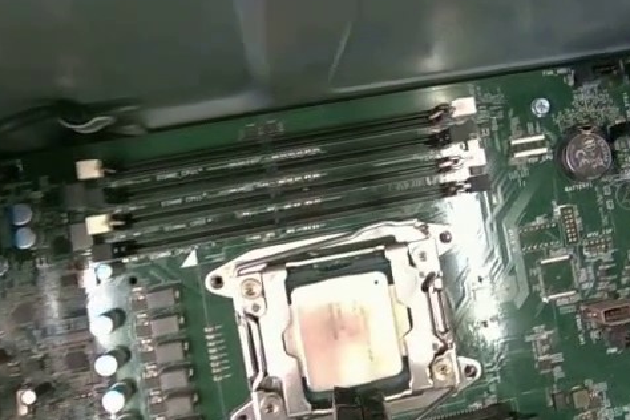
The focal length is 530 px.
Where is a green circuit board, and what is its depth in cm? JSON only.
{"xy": [550, 243], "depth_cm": 22.2}
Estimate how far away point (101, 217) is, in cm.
18.7
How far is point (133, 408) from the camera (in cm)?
20.4
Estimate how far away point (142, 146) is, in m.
0.209
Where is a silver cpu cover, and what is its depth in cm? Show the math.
Location: (371, 324)
Endpoints: (242, 348), (447, 307)
Apparent size = √((447 − 242)² + (348 − 307)²) = 209 px
Real size ≈ 8.3 cm
Distance from the camera = focal length × real size / apparent size = 530 × 8.3 / 209 = 21.0 cm
